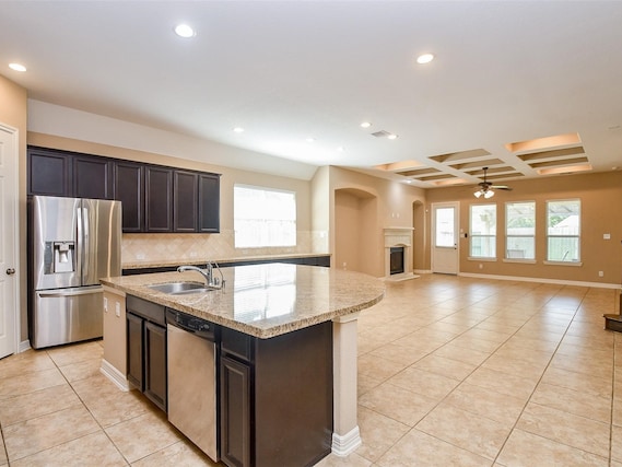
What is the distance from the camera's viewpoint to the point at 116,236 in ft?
13.8

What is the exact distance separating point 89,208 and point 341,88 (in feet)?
10.4

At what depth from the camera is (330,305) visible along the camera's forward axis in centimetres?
187

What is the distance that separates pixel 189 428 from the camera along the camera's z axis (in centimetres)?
201

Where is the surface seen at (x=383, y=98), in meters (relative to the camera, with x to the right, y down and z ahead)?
(0.80, -1.50, 3.83)

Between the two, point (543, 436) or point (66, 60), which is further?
point (66, 60)

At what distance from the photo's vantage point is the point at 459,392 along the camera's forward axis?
2797 mm

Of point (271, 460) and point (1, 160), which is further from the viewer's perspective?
point (1, 160)

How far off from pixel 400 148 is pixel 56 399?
18.4 feet

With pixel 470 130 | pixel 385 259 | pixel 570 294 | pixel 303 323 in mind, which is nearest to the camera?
pixel 303 323

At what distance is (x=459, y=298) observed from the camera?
22.4 feet

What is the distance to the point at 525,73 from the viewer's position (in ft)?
10.6

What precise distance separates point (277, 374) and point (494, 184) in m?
10.0

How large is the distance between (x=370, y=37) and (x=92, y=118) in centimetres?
366

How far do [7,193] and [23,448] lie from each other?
2574 millimetres

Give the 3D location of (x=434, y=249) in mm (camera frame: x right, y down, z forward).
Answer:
(3899, 520, 10895)

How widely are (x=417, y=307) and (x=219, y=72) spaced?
4.68m

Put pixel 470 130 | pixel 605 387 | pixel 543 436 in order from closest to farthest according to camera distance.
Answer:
1. pixel 543 436
2. pixel 605 387
3. pixel 470 130

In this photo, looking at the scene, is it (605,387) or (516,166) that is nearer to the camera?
(605,387)

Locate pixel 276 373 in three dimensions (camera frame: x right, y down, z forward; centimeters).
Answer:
(-17, 69, 168)

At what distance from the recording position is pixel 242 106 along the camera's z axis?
4043mm

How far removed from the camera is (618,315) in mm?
4719

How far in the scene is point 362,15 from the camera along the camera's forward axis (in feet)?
7.77
